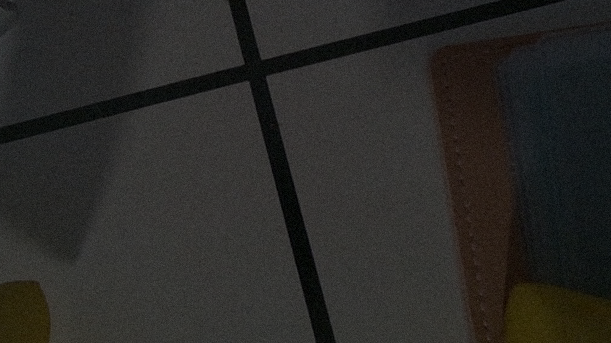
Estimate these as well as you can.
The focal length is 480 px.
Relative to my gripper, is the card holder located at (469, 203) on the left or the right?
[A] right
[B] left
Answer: [A]
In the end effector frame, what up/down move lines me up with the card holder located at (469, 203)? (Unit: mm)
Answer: up by 15 millimeters
